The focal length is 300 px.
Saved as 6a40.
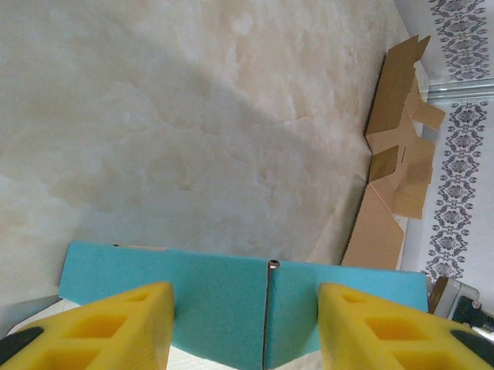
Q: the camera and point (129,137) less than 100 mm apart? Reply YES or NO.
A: NO
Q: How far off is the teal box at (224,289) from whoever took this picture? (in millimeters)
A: 85 mm
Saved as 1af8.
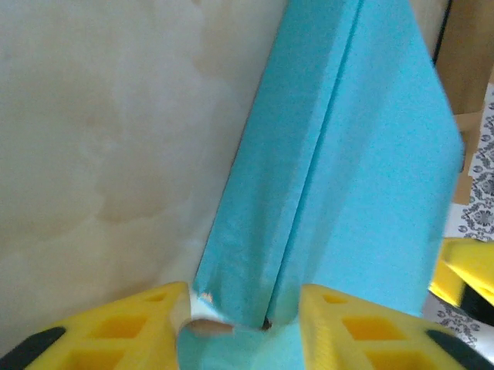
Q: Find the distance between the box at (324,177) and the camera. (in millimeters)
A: 97 mm
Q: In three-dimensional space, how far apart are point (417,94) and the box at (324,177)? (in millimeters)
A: 89 mm
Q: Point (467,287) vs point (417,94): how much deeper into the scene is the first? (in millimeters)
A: 95 mm
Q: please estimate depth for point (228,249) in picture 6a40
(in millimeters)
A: 249 mm
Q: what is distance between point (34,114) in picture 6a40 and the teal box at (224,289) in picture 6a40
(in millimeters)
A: 126 mm
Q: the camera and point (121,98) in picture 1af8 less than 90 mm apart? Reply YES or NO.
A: YES
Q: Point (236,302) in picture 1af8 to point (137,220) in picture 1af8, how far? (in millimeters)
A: 38 mm
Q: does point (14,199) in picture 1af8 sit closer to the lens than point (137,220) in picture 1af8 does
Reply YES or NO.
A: YES
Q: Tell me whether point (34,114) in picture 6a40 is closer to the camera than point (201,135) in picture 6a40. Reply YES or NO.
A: YES
